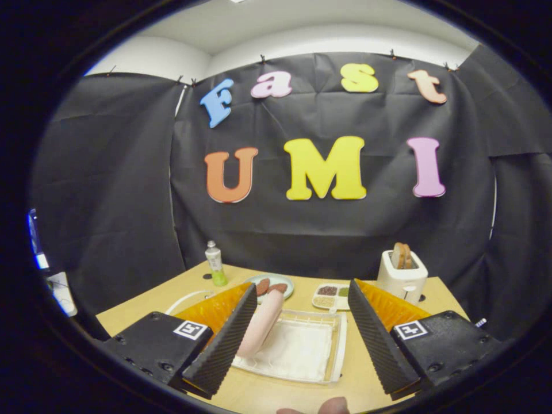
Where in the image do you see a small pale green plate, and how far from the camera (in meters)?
[290, 291], 0.583 meters

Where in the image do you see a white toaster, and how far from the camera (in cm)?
(402, 274), 38.4 cm

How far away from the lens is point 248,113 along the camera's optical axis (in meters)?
0.845

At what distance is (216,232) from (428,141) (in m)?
1.188

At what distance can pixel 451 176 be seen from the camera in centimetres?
54.8

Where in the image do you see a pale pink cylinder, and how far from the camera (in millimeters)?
(261, 330), 253 millimeters

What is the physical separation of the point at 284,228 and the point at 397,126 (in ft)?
2.525

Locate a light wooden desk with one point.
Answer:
(358, 376)

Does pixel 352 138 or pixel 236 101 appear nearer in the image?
pixel 352 138

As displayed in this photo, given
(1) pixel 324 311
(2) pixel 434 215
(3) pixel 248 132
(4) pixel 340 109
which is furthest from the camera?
(3) pixel 248 132

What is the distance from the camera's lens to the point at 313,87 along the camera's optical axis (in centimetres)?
73.1

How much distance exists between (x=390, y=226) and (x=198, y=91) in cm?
148.3

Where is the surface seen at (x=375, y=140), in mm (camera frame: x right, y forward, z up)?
(423, 681, 347)

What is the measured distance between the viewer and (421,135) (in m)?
0.591

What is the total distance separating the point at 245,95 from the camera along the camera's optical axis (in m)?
0.843

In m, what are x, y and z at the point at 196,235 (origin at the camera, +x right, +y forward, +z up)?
(-0.482, 1.026, -0.188)

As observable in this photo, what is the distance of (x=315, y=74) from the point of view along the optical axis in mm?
716

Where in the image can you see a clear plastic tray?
(301,354)

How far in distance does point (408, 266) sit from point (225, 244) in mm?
851

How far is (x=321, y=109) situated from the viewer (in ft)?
2.418

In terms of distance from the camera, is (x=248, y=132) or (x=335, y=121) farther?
(x=248, y=132)

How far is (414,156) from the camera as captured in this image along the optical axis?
24.30 inches

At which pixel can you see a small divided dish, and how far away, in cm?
(332, 296), 53.3 cm
